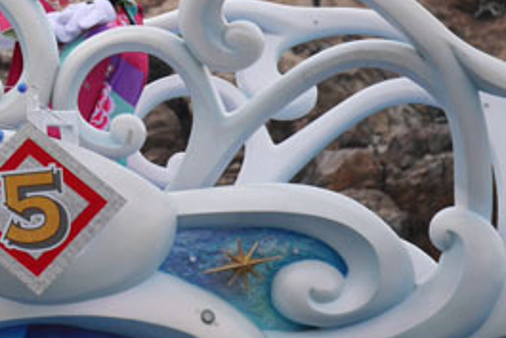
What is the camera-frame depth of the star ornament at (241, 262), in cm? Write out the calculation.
Opposite edges: (203, 273), (279, 257)
True span parallel to the image plane ~ 29.1 cm
Span in pixels = sqrt((279 - 203)**2 + (273 - 257)**2) = 78 px
Focal length ~ 8520 px
Depth = focal length * true span / span in pixels = 8520 * 29.1 / 78 = 3178.6 cm
